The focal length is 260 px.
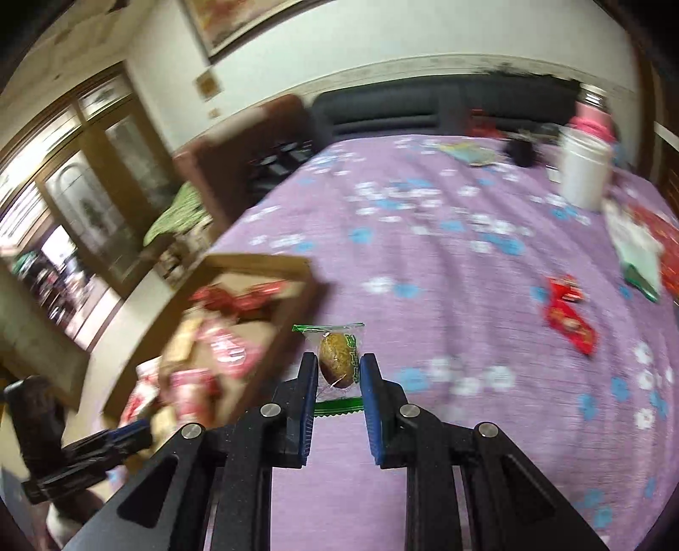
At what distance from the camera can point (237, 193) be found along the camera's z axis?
4.270ft

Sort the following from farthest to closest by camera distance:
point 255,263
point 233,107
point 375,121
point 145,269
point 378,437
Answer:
1. point 145,269
2. point 233,107
3. point 375,121
4. point 255,263
5. point 378,437

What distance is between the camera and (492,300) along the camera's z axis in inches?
8.29

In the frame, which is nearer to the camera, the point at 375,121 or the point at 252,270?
the point at 252,270

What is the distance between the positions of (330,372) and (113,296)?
11.685ft

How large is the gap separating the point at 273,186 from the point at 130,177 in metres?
2.327

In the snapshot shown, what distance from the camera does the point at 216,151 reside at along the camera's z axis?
1.102 meters

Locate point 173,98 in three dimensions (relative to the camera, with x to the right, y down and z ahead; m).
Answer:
(-1.752, -2.089, 1.803)

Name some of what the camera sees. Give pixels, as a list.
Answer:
- blurred box (272, 322)
- red candy (569, 314)

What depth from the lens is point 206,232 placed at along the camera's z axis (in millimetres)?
1484

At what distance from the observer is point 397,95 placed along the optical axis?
1.080 metres

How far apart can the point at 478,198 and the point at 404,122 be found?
1.151 m

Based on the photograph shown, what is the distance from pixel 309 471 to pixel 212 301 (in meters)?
0.225

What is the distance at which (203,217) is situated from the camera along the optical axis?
161.3 centimetres

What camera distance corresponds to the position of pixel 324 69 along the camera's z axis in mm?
1271

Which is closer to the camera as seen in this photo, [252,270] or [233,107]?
[252,270]

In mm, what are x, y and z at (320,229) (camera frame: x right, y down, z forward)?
(-22, -90, 366)

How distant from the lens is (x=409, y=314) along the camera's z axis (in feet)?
0.762
